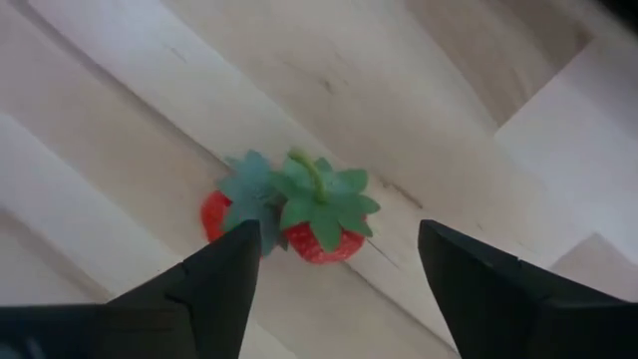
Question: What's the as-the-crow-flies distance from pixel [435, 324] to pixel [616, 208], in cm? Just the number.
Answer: 8.3

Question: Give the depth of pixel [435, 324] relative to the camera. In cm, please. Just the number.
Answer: 14.3

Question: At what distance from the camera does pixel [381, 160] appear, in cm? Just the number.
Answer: 13.1

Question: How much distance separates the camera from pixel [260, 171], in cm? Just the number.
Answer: 13.5

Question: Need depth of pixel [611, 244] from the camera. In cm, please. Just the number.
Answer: 12.4

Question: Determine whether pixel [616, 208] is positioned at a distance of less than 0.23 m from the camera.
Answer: yes

